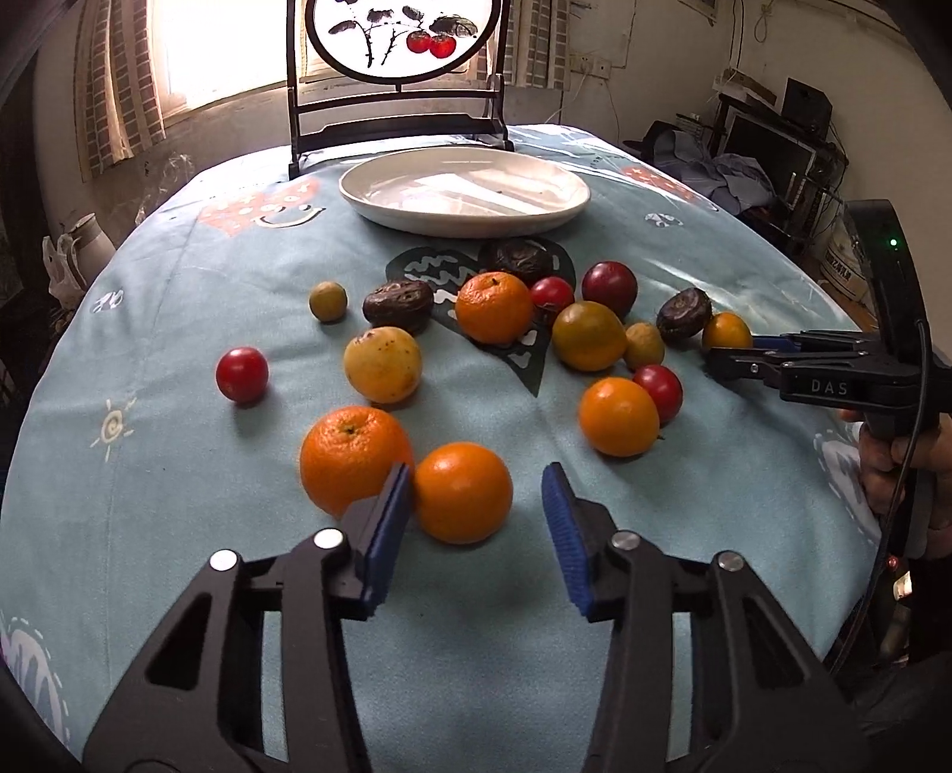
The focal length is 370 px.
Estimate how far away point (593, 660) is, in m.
0.099
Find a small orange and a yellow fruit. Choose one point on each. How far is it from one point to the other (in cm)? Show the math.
Small orange: pixel (494, 304), depth ≈ 19.5 cm
Yellow fruit: pixel (381, 361), depth ≈ 16.0 cm
Offset in the image plane ≈ 6.1 cm
Depth offset = 19.5 − 16.0 = 3.5 cm
Distance = √(offset in the image plane² + depth offset²) = √(6.1² + 3.5²) = 7.0 cm
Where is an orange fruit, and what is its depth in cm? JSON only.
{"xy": [351, 449], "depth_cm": 11.7}
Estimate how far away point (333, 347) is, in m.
0.203
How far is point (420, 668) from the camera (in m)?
0.097
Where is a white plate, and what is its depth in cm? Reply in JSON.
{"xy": [457, 191], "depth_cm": 36.5}
